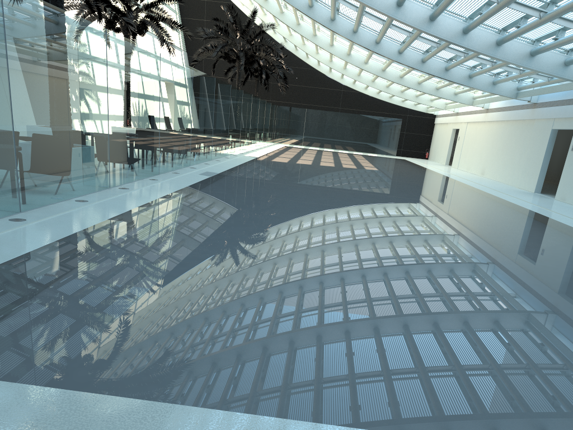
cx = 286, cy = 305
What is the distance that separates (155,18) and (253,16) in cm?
784

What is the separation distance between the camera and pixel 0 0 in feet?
18.4

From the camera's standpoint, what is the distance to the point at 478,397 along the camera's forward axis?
3.13m

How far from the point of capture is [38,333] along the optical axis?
3.34 m

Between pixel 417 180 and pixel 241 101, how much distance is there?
28.0ft

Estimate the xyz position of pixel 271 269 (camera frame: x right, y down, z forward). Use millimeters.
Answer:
(-163, -399, 5370)

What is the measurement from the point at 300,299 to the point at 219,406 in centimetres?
199

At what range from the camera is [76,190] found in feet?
25.9

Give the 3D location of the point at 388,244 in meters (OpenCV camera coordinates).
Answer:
(1.51, -0.90, 7.20)

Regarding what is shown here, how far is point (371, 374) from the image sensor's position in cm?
327

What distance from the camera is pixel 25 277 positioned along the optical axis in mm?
4331

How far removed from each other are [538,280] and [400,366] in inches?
143

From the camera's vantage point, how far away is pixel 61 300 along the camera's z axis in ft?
12.9

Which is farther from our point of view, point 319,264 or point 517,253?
point 517,253

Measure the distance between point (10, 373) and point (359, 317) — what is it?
105 inches

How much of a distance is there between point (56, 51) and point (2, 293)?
4.63 meters

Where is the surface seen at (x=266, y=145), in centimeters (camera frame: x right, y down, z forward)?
(-129, -1040, 3172)

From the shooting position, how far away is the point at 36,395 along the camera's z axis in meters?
2.64

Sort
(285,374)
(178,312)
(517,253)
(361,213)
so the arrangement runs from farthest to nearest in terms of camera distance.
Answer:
(361,213) > (517,253) > (178,312) > (285,374)

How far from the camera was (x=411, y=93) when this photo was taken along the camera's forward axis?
3018 cm

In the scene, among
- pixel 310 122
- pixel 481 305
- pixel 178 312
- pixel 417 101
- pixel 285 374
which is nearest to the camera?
pixel 285 374

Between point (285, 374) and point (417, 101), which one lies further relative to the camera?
point (417, 101)
